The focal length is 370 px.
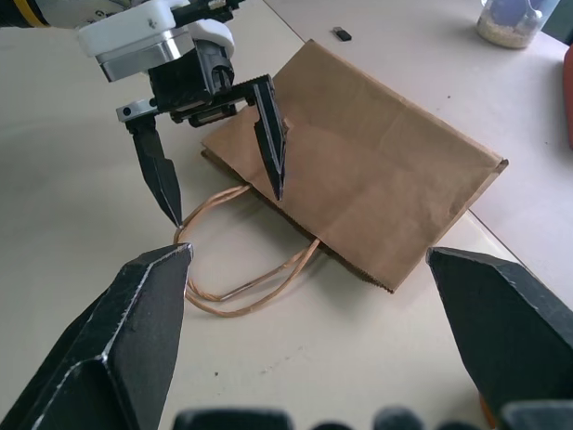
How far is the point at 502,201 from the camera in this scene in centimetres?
32.4

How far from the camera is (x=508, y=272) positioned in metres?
0.07

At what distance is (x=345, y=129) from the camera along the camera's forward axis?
0.31 m

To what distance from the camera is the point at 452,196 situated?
0.891 feet

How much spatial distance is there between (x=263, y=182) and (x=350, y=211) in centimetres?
7.4

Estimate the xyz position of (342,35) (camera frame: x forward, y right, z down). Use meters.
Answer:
(0.492, 0.075, -0.242)

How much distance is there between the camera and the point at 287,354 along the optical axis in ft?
0.75

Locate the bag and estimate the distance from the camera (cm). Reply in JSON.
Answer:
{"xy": [380, 170], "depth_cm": 28.9}

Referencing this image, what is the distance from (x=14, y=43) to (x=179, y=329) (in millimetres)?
496

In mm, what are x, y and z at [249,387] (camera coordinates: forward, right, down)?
(215, -22, 102)

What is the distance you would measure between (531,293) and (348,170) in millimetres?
229

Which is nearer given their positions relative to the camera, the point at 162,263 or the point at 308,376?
the point at 162,263

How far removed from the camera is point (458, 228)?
30.3cm

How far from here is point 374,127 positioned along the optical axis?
0.30 meters

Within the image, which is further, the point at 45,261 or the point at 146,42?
the point at 45,261

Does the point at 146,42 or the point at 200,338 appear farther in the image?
the point at 200,338

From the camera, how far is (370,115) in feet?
1.01

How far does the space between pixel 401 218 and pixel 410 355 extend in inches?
3.69
